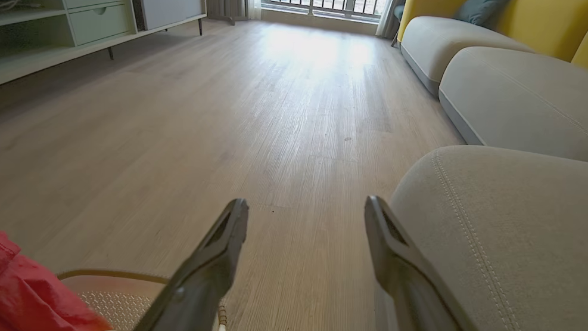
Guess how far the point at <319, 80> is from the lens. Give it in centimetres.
182.3cm
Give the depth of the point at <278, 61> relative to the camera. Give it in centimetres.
209.4cm
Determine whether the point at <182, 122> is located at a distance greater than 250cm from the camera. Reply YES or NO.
NO
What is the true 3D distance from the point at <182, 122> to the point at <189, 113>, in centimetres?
8.7cm
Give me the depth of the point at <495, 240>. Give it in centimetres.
30.1cm
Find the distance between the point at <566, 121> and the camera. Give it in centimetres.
68.7cm
